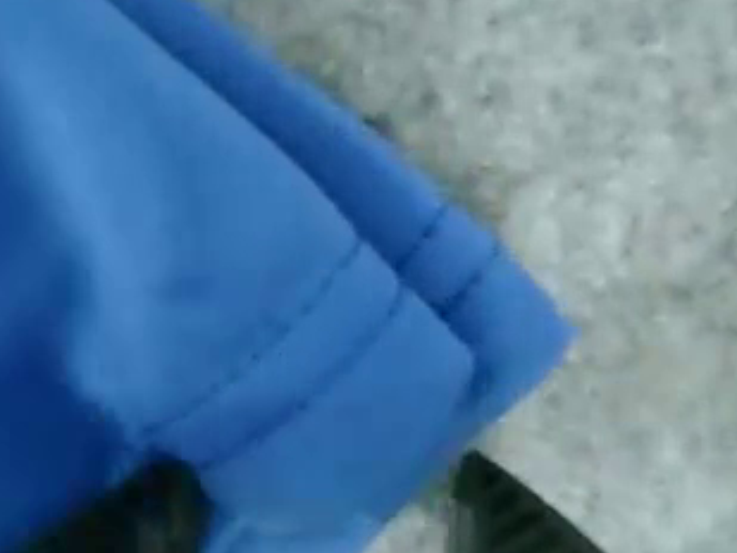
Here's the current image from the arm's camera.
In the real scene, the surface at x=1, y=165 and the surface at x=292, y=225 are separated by 3 centimeters, point to point.
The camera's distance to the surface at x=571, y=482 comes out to 13 centimeters.
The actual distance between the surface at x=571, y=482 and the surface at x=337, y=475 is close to 3 centimeters.
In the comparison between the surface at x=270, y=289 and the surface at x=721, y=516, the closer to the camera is the surface at x=270, y=289.
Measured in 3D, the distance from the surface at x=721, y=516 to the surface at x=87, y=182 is 8 centimeters.
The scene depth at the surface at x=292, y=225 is 10 centimeters.
